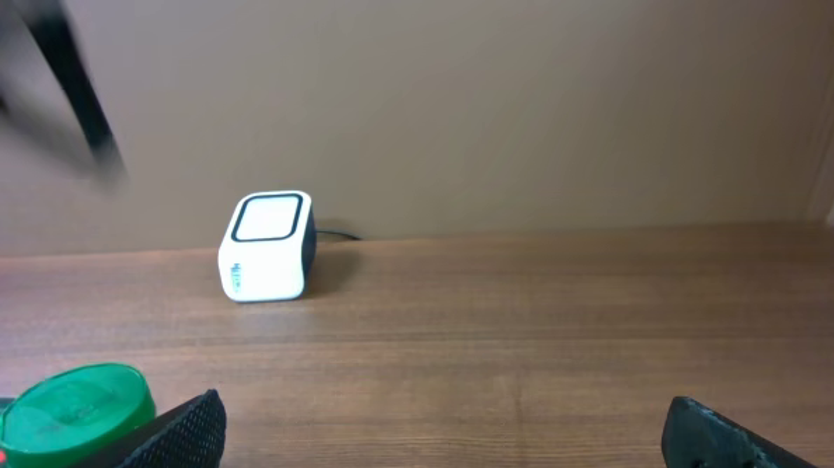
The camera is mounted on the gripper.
<question>Do you know how far the fingertips are from the green container at (89, 405)? Tell me briefly.</question>
<answer>Around 25 cm to the green container at (89, 405).</answer>
